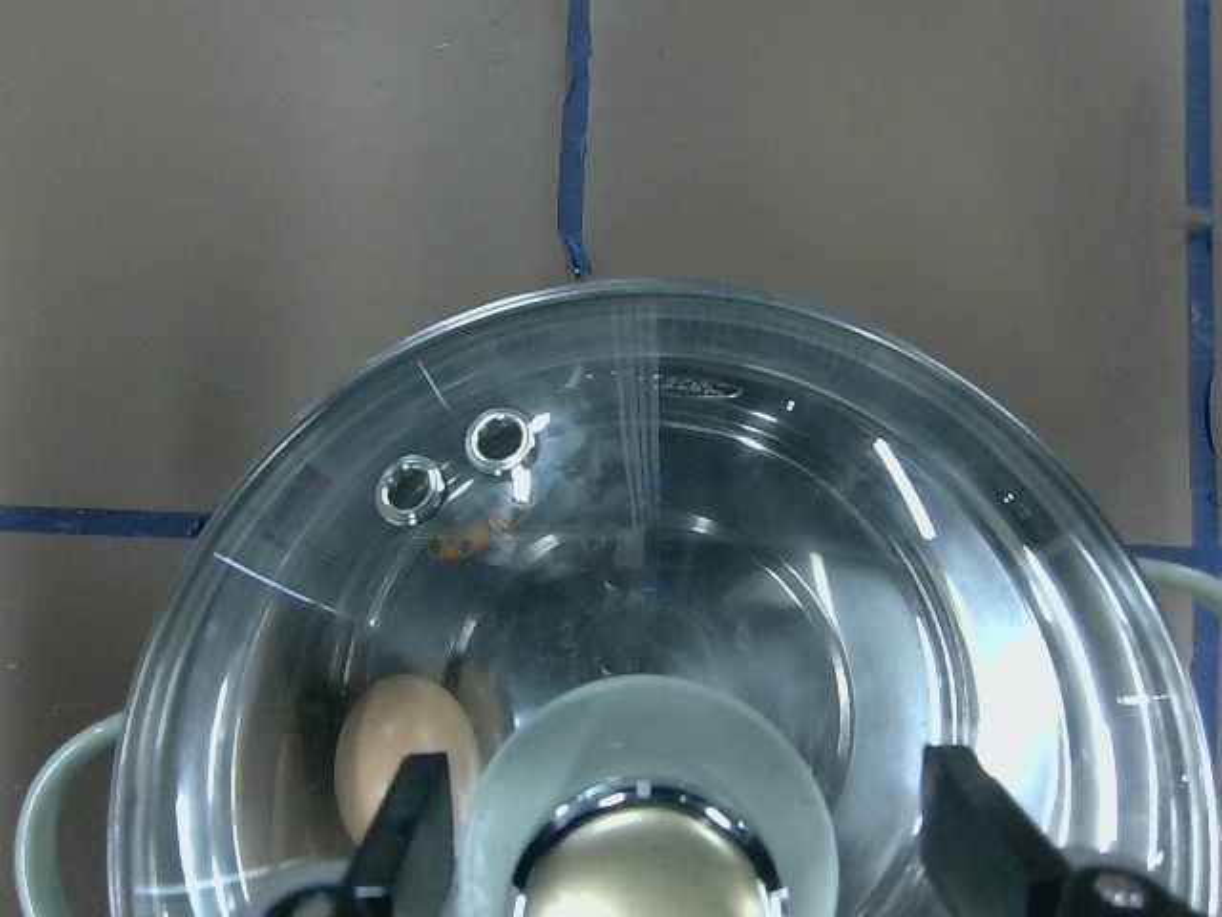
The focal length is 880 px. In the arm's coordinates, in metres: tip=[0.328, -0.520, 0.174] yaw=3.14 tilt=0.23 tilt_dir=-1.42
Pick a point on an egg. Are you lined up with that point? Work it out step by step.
Egg: at (405, 715)
Where the gripper would land: (682, 784)
Offset right in the picture ≈ -0.078 m
Offset up in the picture ≈ -0.002 m
Picture right, in the arm's axes = (cos(yaw), sin(yaw)) = (cos(3.14), sin(3.14)) = (-1.000, 0.002)
Picture up, in the arm's axes = (-sin(yaw), cos(yaw)) = (-0.002, -1.000)
Move = offset right * picture right + offset up * picture up = -0.078 * (-1.000, 0.002) + (-0.002) * (-0.002, -1.000) = (0.078, 0.002) m
Goal = tip + move = (0.328, -0.520) + (0.078, 0.002) = (0.406, -0.518) m
Distance to move = sqrt(0.078^2 + 0.002^2) = 0.078 m
Lined up (within 0.02 m)? 0.078 >= 0.02, so no
